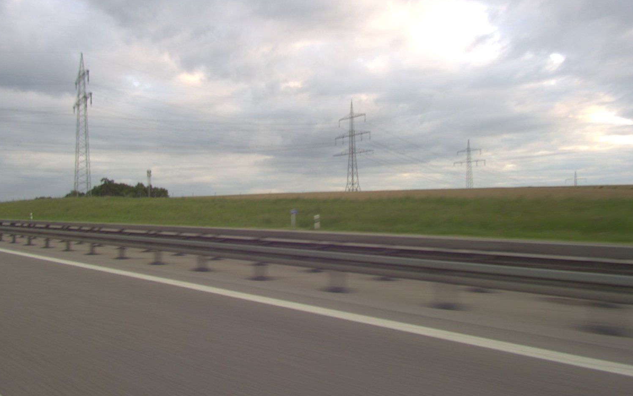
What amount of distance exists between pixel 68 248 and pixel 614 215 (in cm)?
2569

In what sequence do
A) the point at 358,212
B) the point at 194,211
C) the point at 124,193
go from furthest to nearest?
1. the point at 124,193
2. the point at 194,211
3. the point at 358,212

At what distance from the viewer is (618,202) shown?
25967mm

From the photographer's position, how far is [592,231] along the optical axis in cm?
2143

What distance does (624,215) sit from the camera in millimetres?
22334

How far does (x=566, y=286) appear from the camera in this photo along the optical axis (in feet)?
17.8

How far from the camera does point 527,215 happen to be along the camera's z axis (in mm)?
23469

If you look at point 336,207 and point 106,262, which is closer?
point 106,262

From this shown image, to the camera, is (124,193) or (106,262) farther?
(124,193)

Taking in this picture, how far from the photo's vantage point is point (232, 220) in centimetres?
3706

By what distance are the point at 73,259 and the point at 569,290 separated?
12081mm

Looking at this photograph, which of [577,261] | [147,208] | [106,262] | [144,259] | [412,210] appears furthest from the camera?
[147,208]

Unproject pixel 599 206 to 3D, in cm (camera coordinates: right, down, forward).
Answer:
(1639, 47, 2591)

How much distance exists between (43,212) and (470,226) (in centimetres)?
7080

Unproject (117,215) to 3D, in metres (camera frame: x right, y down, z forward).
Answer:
(-25.64, 2.13, 52.40)

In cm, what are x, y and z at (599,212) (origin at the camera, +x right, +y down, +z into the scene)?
(1481, 74, 2334)

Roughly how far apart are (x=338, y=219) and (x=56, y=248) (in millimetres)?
18793

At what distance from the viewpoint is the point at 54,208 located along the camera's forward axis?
229 feet

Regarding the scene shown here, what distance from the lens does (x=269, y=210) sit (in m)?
40.3

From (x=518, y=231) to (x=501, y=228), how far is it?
1.50 m

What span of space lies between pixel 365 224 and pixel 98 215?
41594 mm

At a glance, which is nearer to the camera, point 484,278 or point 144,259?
point 484,278

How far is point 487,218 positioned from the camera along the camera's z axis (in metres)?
24.6
